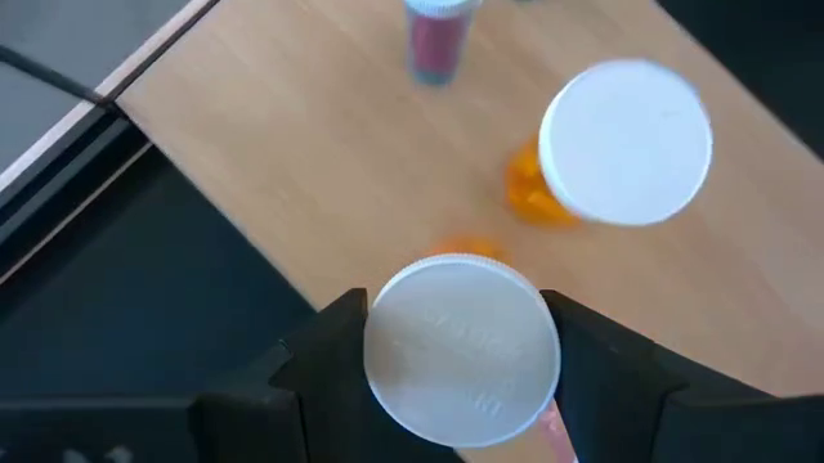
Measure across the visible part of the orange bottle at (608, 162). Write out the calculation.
Physical size: about 4.4 cm
Opposite edges: (608, 62), (608, 223)
Apparent size = 223 - 62 = 161 px
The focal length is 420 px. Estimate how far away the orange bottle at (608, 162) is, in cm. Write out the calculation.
Distance = focal length * physical size / apparent size = 420 * 4.4 / 161 = 11.5 cm
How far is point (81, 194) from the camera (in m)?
0.215
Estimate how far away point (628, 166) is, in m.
0.112
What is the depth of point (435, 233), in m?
0.180
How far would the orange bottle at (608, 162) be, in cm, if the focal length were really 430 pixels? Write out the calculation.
Distance = focal length * physical size / apparent size = 430 * 4.4 / 161 = 11.8 cm
